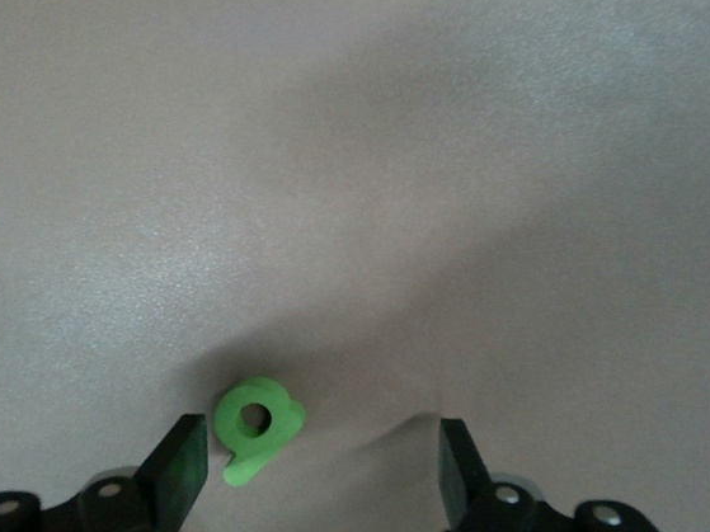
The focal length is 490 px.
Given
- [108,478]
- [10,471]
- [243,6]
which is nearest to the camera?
[108,478]

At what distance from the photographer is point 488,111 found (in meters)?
0.144

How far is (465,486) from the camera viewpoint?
118 mm

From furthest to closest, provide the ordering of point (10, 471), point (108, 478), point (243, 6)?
point (10, 471), point (243, 6), point (108, 478)

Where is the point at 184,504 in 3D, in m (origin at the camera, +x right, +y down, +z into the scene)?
(-0.048, 0.067, 0.137)

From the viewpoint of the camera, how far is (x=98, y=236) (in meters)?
0.149

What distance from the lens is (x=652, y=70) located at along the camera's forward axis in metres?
0.142

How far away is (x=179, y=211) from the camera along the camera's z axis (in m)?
0.148

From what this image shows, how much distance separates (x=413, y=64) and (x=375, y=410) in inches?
4.19

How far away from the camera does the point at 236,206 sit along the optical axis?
14.8cm

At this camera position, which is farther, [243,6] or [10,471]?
[10,471]

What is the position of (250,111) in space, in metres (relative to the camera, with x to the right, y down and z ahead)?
(-0.031, -0.045, 0.144)

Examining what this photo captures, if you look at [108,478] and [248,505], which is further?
[248,505]

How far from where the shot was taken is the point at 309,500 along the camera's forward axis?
0.162 meters

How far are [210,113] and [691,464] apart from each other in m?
0.189

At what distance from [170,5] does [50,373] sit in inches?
4.68

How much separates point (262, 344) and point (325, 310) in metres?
0.023

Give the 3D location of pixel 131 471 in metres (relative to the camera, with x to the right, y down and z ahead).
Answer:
(-0.072, 0.066, 0.157)

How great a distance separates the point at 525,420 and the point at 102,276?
0.141m

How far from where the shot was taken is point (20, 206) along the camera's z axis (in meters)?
0.148

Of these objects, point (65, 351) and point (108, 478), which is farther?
point (65, 351)

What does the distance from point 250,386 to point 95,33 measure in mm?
113

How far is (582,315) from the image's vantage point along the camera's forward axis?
15.3cm
